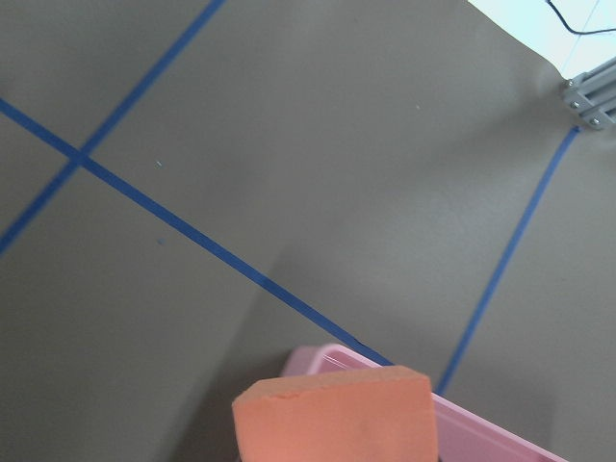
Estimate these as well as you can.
How far off is the point at (533, 44) from whoever took this picture in inches?
It's about 20.8 inches away.
The point at (373, 334) from the point at (327, 82), distance in inches?
Close to 10.1 inches.
Need depth of the point at (25, 215) from the camera. Measure in inches.
Its depth is about 14.7 inches.
What distance is the point at (327, 82) from the camera at in inches?
About 18.0 inches.
Estimate how far from the lens the point at (242, 351) is. Measure in inches.
Maybe 15.8 inches.
